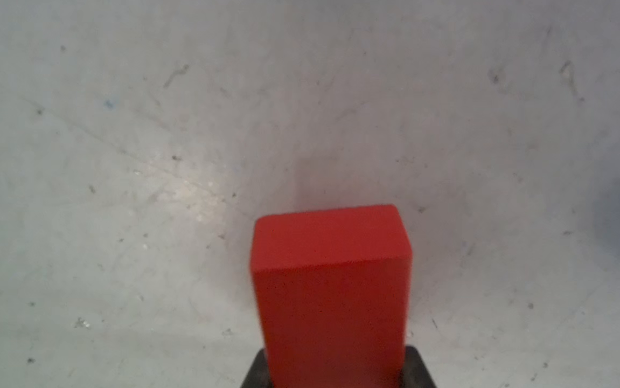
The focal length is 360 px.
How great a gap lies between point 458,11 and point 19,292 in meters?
0.12

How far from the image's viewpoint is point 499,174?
8.5cm

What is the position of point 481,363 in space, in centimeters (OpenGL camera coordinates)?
(5.2, -4.8, -11.3)

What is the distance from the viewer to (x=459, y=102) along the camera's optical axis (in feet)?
0.25

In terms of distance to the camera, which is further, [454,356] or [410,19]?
[454,356]

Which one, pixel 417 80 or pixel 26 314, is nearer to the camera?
pixel 417 80

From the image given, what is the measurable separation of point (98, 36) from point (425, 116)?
6.9 cm

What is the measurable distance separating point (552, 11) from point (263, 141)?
0.07m

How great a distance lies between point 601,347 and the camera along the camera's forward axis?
11.1 cm

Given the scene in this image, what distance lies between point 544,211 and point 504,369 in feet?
0.17

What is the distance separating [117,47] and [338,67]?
0.04 metres

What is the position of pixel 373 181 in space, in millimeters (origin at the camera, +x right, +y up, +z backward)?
(15, 3, -85)

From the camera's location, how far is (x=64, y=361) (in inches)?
4.24

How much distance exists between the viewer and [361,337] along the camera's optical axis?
72 millimetres

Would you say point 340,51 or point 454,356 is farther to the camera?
point 454,356

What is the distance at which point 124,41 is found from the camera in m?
0.07

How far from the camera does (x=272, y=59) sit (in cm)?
7.2

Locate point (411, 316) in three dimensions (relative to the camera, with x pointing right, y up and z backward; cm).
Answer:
(2.9, -3.2, -10.4)

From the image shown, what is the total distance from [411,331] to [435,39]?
75mm

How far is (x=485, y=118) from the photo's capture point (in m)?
0.08

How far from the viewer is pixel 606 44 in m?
0.07
